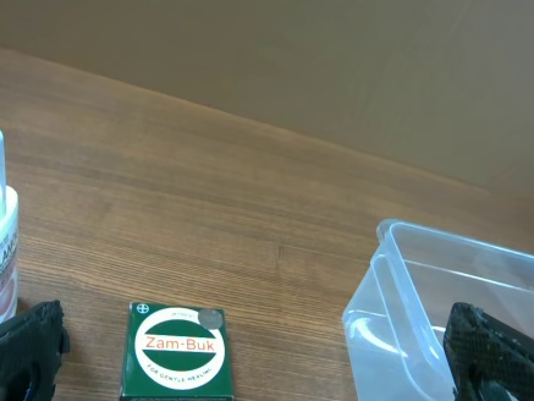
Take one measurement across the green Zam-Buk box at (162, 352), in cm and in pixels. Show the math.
True size ~ 6.3 cm
Edge pixels: (125, 352), (229, 352)
Size in the image = 229 - 125 = 104 px
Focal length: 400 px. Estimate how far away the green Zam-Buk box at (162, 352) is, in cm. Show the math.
Depth = focal length * true size / size in the image = 400 * 6.3 / 104 = 24.2 cm
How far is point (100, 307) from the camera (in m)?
0.277
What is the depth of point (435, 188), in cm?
62.7
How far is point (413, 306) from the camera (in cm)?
23.2
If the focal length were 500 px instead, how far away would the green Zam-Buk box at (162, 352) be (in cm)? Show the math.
Depth = focal length * true size / size in the image = 500 * 6.3 / 104 = 30.3 cm
